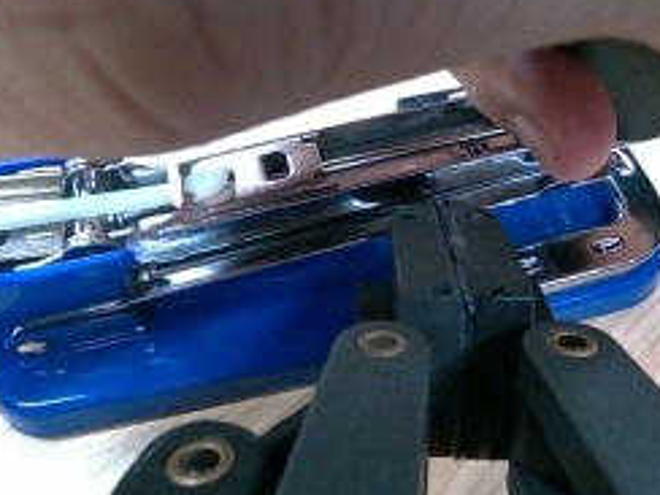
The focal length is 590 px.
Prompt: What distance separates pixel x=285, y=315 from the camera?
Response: approx. 11.0cm

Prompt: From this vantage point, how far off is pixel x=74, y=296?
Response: approx. 9.9cm

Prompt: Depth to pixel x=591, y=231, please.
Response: approx. 11.4cm

